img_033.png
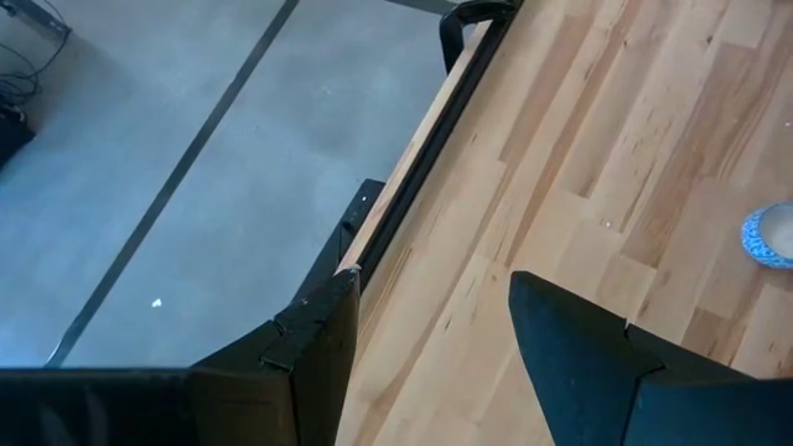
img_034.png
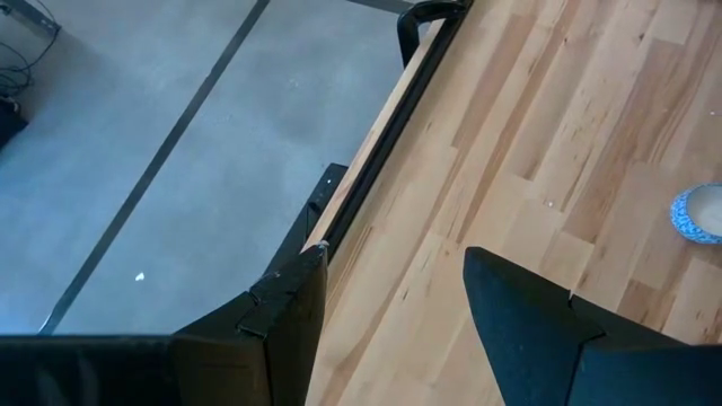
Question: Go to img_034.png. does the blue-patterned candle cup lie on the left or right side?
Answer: right

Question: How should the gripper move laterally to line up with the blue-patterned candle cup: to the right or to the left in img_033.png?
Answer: right

